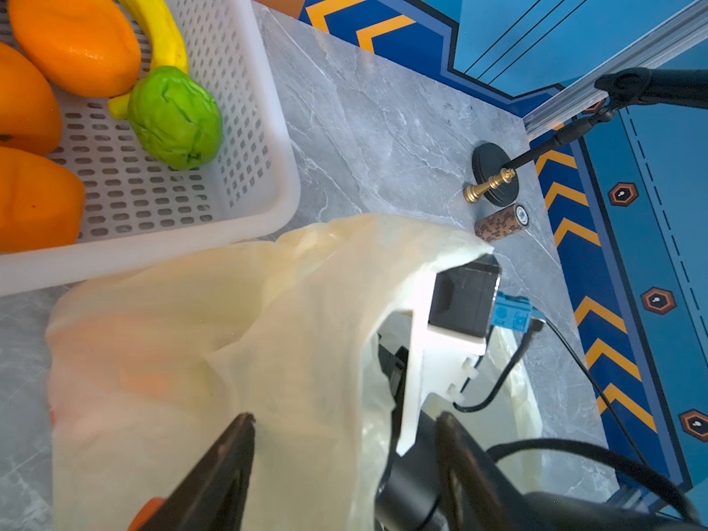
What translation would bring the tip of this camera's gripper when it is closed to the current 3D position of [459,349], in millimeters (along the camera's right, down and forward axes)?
(52, -12, 46)

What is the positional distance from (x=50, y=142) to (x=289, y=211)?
0.580ft

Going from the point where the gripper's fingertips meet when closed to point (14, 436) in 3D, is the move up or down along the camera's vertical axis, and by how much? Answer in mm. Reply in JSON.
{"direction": "down", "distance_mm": 56}

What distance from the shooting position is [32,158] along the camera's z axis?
0.576 ft

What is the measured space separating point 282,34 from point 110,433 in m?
0.437

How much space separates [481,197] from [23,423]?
23.46 inches

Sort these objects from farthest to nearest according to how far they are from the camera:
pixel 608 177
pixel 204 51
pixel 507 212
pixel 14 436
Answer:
pixel 608 177 → pixel 507 212 → pixel 204 51 → pixel 14 436

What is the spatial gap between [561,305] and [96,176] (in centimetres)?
72.3

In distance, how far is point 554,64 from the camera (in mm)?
580

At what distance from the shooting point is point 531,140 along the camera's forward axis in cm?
74.2

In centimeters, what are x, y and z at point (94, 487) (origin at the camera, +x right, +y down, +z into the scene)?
(-17.6, 14.1, 19.9)

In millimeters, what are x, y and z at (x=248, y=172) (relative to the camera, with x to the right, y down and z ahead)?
(-90, -73, 247)

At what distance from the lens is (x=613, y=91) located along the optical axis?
1.324ft

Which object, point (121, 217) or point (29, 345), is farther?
point (121, 217)

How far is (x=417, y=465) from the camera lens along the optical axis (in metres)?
0.157

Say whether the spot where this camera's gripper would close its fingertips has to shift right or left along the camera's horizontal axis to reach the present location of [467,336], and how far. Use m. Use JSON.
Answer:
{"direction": "right", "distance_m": 0.055}

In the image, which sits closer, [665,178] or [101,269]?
[101,269]

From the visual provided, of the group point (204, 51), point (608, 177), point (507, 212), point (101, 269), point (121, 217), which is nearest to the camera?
point (101, 269)

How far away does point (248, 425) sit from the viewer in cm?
8.5

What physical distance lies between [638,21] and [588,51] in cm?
6.9

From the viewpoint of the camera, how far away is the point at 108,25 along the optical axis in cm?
21.8

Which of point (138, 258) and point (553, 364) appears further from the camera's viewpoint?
point (553, 364)

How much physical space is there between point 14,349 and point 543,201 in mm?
806

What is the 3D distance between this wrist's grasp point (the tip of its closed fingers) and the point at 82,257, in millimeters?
156

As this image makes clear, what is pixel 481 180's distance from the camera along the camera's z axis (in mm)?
525

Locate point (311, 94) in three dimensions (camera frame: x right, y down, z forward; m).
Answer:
(-0.056, -0.208, 0.383)

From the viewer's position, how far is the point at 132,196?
24.9cm
